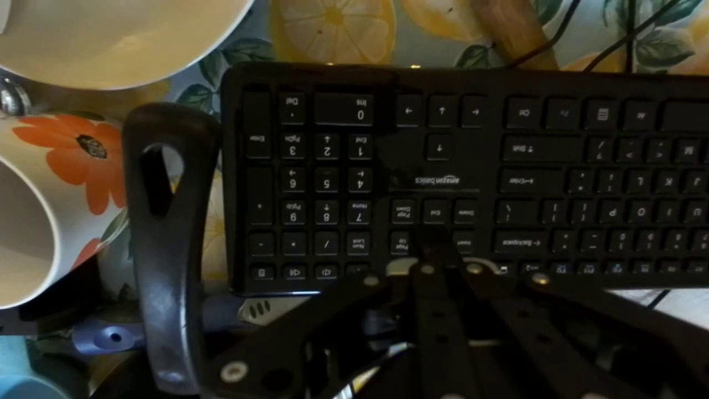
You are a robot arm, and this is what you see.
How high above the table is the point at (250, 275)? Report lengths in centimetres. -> Roughly 4.3 cm
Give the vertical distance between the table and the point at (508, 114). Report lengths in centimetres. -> Roughly 3.0 cm
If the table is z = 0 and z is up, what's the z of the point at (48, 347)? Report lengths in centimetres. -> Roughly 0.0 cm
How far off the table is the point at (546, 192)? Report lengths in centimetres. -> Roughly 3.1 cm
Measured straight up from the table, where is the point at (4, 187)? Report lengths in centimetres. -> Roughly 4.2 cm
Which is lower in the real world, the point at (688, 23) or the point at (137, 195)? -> The point at (688, 23)
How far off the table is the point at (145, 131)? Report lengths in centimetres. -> Roughly 11.1 cm
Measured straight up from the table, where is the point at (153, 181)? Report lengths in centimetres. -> Roughly 10.9 cm
